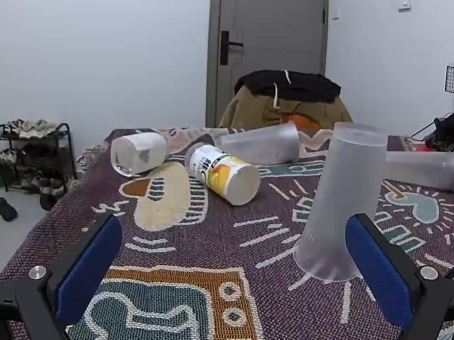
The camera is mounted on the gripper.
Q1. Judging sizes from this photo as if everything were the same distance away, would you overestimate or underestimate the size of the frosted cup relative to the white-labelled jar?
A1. overestimate

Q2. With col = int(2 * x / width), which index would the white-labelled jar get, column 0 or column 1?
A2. column 0

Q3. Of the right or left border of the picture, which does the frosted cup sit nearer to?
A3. right

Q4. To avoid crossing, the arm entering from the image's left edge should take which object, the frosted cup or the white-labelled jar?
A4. the white-labelled jar

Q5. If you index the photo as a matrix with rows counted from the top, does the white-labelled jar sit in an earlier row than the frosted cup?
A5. yes

